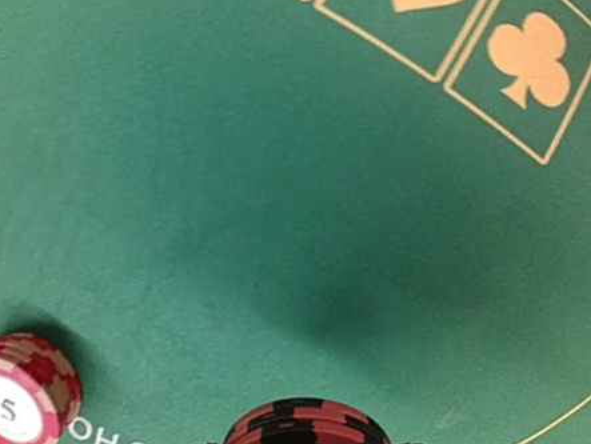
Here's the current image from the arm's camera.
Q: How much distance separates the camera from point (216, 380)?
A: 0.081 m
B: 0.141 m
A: B
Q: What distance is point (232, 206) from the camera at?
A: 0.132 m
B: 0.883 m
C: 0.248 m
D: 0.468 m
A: A
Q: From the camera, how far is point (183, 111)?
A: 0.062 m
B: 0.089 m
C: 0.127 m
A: C
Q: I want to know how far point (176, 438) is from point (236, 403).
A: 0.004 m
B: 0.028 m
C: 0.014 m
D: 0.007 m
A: B
